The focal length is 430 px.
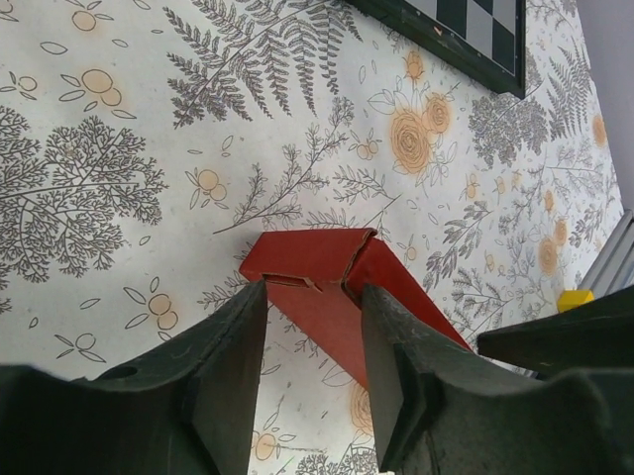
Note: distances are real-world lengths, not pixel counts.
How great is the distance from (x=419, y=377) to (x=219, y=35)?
0.644 feet

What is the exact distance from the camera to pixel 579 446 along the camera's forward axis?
0.031 meters

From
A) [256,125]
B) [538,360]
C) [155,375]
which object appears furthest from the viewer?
[256,125]

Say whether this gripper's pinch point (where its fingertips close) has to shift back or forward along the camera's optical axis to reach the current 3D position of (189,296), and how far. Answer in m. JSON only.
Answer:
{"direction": "forward", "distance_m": 0.044}

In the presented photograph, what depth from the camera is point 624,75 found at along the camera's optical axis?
508mm

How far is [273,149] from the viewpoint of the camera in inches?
8.85

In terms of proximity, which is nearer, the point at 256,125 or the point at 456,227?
the point at 256,125

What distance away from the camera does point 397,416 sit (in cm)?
7.9

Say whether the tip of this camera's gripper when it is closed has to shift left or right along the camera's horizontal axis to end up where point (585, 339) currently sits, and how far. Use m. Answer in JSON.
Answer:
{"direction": "right", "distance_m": 0.101}

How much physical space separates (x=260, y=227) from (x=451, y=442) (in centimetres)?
17.4

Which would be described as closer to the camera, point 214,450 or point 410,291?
point 214,450

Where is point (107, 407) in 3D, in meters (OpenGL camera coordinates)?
(-0.022, -0.017, -0.043)

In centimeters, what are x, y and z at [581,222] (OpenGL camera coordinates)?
(29.5, 1.7, -47.0)

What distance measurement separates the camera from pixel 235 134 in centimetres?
21.2

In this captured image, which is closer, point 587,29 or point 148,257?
point 148,257

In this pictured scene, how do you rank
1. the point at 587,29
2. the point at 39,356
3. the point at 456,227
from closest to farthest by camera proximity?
the point at 39,356 < the point at 456,227 < the point at 587,29

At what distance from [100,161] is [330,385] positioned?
16.4cm

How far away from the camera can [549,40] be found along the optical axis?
1.457 ft

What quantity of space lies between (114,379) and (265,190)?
159 mm

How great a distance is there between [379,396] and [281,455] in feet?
0.464

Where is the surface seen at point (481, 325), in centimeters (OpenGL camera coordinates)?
(13.2, -7.0, -33.8)

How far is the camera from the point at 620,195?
1.894ft

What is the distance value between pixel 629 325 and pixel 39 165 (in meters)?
0.218

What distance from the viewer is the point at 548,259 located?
1.364 feet

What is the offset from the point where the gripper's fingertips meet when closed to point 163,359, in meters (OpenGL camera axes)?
(-0.028, -0.003, 0.068)

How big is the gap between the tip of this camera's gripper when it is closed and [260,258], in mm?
57

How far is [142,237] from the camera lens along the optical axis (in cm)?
18.1
